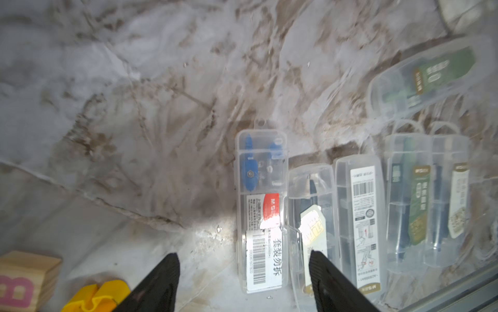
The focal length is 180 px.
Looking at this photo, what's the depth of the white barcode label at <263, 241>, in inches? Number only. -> 6
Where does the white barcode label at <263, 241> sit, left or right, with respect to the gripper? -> right
